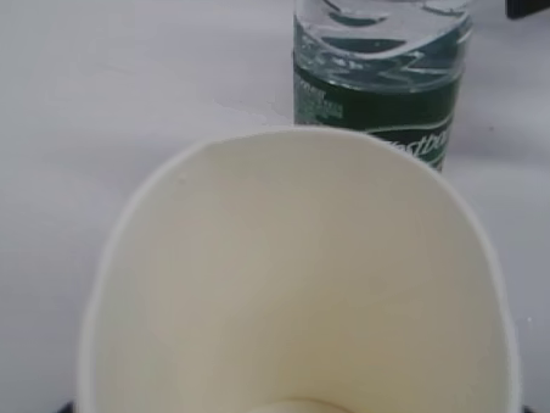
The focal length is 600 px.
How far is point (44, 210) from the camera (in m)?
0.275
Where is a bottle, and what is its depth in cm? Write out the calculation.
Pixel: (381, 16)
Edge pixels: (295, 33), (464, 54)
Apparent size = √((464 - 295)² + (54 - 33)²) = 170 px
Actual size ≈ 5.9 cm
Distance = focal length · actual size / apparent size = 600 · 5.9 / 170 = 20.8 cm
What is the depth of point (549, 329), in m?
0.221
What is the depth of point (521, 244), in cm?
25.4
